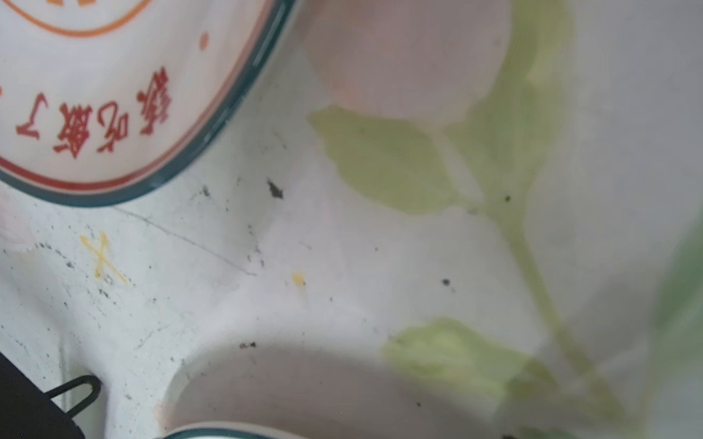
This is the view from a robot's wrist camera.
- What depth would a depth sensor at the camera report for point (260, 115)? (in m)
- ~0.097 m
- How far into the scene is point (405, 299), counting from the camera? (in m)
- ~0.097 m
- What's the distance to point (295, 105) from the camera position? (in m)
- ~0.092 m
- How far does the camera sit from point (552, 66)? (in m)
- ~0.071 m
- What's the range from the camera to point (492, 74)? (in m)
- ~0.075 m
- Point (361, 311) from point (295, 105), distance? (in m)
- ~0.056 m
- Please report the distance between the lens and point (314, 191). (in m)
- ~0.098 m
